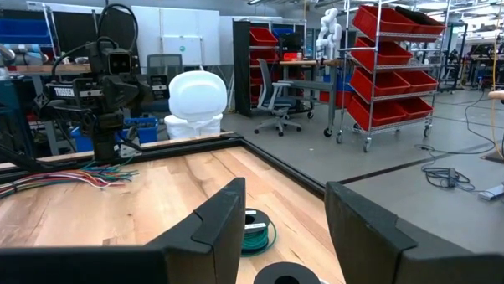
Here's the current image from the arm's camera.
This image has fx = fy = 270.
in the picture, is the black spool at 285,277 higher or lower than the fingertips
lower
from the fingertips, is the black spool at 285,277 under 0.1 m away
no
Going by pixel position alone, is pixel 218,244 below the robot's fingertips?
yes
